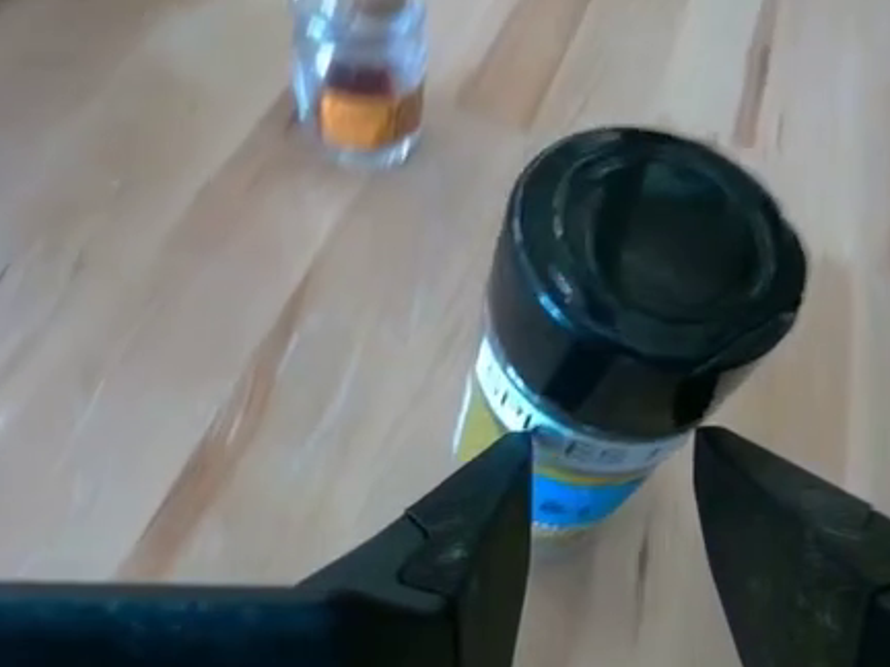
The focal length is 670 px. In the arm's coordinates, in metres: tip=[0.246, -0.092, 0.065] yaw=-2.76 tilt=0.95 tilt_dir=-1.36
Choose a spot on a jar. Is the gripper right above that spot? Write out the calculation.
Jar: pixel (633, 295)
Spot straight below the gripper: (606, 458)
Error right in the picture ≈ -0.004 m
Error up in the picture ≈ 0.010 m
Picture right, in the arm's axes = (cos(yaw), sin(yaw)) = (cos(-2.76), sin(-2.76)) = (-0.928, -0.372)
Picture up, in the arm's axes = (-sin(yaw), cos(yaw)) = (0.372, -0.928)
Move = error right · picture right + error up · picture up = -0.004 · (-0.928, -0.372) + 0.010 · (0.372, -0.928) = (0.007, -0.008) m
Target = tip + move = (0.246, -0.092) + (0.007, -0.008) = (0.253, -0.100) m
Distance to move = √(0.007² + (-0.008)²) = 0.011 m
Lined up (within 0.02 m)? 0.011 < 0.02, so yes
